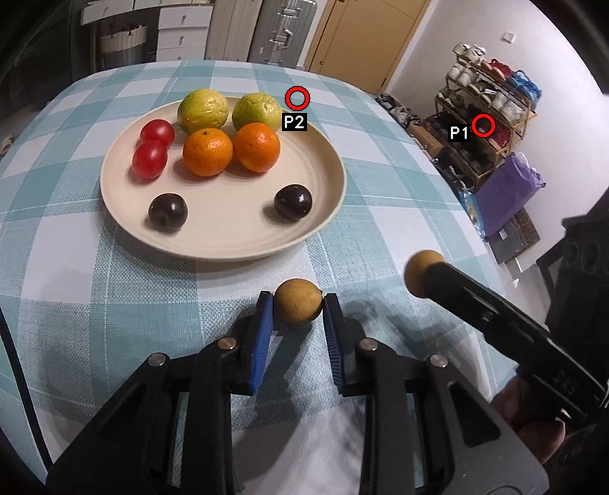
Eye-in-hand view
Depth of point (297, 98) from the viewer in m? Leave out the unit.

0.322

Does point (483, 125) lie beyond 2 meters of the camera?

no

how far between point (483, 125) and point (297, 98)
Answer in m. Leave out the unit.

1.425

